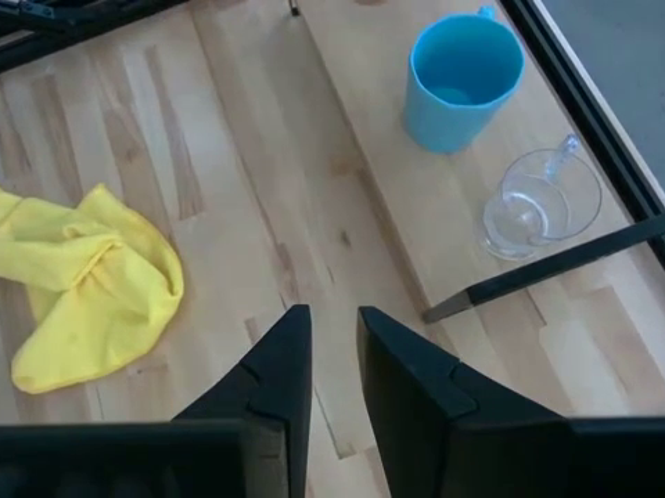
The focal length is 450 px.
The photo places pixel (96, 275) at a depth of 0.454 metres.
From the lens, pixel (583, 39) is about 1.521 metres away.
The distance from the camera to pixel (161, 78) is 0.532 metres.
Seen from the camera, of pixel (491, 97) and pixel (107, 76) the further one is pixel (107, 76).
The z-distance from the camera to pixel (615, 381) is 0.437 metres.
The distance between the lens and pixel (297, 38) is 0.538 metres.
